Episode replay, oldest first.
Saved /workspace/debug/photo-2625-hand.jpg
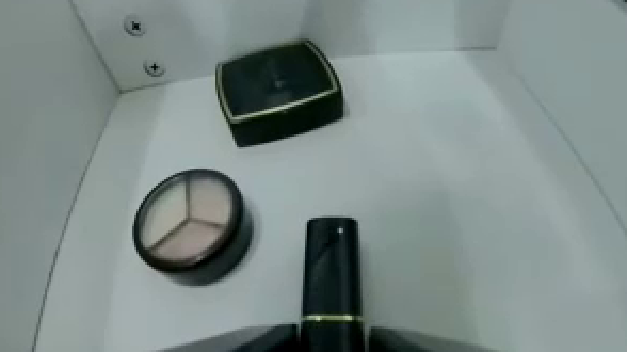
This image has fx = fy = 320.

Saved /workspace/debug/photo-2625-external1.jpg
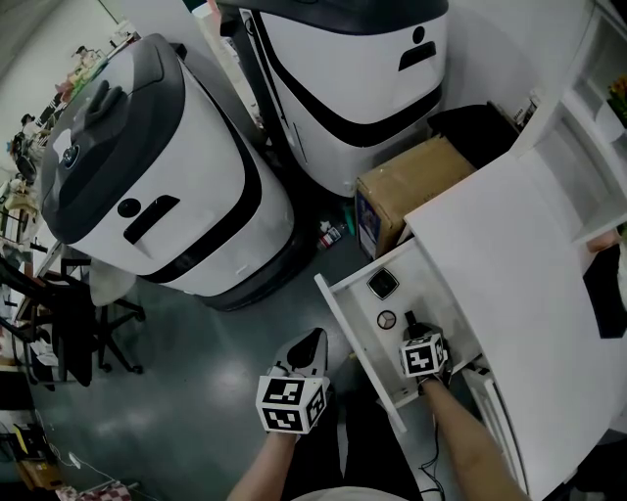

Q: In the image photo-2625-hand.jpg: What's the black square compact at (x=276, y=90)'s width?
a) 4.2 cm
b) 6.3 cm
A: b
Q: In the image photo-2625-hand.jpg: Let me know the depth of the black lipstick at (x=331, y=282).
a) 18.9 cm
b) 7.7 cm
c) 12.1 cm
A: c
